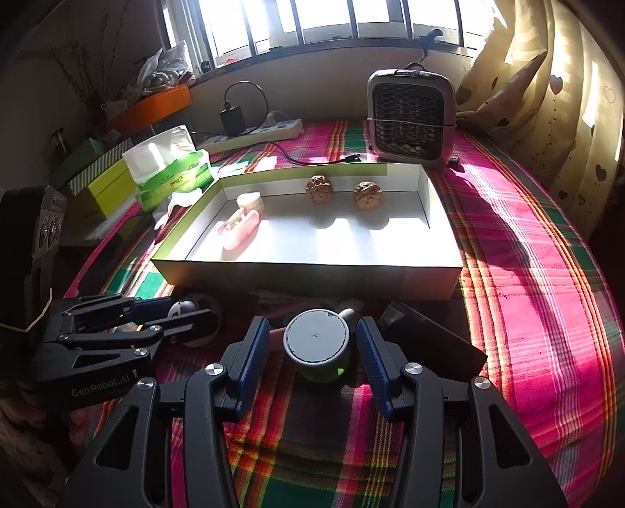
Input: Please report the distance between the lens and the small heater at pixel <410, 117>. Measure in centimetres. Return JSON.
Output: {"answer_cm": 24.1}
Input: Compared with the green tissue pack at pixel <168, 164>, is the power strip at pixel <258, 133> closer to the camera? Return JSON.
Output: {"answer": false}
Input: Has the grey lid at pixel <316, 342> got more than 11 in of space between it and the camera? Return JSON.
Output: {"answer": false}
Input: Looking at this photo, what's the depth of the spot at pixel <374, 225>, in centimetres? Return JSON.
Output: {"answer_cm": 21.4}
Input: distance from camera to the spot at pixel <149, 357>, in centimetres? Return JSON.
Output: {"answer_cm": 9.0}
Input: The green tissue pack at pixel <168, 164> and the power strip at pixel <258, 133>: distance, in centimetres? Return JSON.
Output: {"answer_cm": 20.6}
